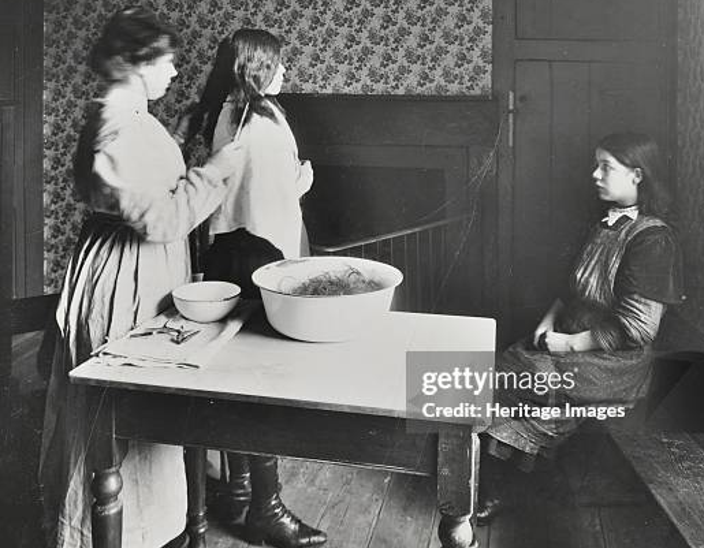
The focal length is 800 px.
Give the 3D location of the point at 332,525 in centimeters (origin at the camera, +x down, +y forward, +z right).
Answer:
(62, 196, -5)

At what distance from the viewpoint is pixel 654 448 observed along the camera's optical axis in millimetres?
1764

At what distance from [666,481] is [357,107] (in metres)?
1.00

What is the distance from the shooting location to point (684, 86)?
5.30ft

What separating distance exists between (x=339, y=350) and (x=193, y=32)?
72 cm

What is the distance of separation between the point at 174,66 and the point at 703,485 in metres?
1.35

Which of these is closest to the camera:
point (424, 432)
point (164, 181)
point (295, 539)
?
point (424, 432)

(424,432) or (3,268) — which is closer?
(424,432)

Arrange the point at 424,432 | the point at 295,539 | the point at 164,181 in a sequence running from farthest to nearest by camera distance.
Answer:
the point at 295,539, the point at 164,181, the point at 424,432

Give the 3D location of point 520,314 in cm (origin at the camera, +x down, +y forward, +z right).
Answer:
(9, 178, 37)

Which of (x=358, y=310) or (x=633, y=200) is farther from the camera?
(x=633, y=200)

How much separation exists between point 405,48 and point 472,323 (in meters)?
0.59

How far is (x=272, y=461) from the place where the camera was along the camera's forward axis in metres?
1.90

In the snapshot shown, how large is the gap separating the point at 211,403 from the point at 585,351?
36.0 inches

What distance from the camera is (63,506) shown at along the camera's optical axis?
5.48 feet

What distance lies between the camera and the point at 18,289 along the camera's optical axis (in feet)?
5.35

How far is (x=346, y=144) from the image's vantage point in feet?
5.84

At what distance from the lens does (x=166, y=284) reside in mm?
1582

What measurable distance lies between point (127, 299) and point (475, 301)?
2.39 feet

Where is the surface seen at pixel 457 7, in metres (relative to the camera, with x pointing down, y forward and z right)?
(-0.55, 1.69, 0.22)

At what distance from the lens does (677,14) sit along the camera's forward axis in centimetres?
161

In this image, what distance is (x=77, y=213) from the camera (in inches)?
61.0
